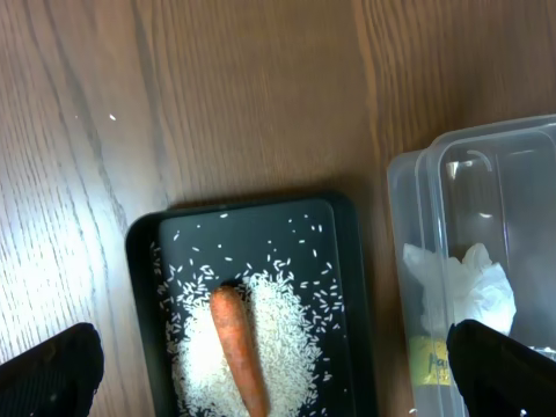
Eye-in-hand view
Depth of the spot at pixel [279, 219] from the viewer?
Approx. 13.4 inches
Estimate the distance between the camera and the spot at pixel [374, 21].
Approx. 13.4 inches
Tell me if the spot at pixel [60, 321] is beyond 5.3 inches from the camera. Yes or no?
Yes
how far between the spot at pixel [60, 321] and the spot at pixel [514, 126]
Approx. 15.9 inches
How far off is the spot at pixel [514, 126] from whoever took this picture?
Approx. 11.1 inches
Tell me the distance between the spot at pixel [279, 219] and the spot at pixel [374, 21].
Approx. 7.8 inches
